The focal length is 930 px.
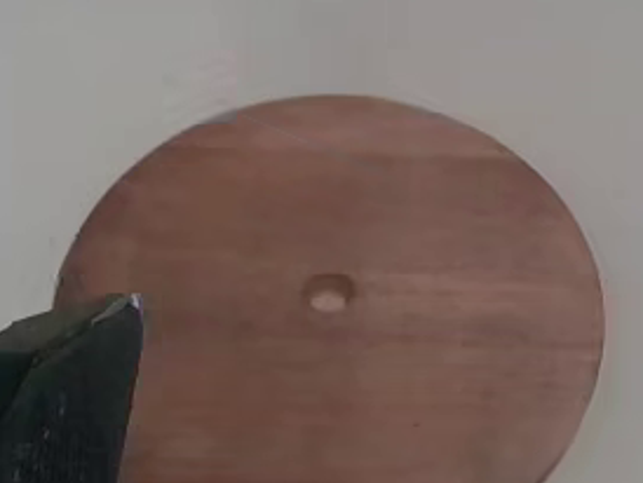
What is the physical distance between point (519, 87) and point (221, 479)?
0.512 feet

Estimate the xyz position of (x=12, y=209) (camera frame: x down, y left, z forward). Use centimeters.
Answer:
(-0.9, 9.0, 27.7)

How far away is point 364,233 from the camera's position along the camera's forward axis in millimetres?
253

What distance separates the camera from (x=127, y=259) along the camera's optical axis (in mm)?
254

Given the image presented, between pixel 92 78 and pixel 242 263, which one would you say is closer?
pixel 242 263

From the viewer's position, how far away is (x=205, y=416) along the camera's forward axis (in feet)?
0.742

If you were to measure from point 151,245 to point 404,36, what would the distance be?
0.116 metres

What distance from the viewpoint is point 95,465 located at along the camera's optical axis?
0.087 meters

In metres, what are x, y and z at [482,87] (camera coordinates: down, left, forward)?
(-0.049, -0.052, 0.294)

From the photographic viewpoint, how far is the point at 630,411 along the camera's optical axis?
0.226m

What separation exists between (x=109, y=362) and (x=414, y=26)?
242 mm

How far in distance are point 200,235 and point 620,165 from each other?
0.125 meters

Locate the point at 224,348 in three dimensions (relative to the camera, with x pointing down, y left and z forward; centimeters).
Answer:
(2.7, 2.4, 23.6)

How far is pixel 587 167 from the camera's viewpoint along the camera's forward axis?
27.2 cm

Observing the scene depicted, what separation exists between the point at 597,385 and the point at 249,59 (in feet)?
0.508

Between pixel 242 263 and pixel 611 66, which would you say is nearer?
pixel 242 263

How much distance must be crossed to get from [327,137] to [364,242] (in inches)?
1.57

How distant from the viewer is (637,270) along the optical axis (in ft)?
0.819

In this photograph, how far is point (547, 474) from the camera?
0.710 ft

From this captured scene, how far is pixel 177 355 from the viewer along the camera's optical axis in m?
0.236
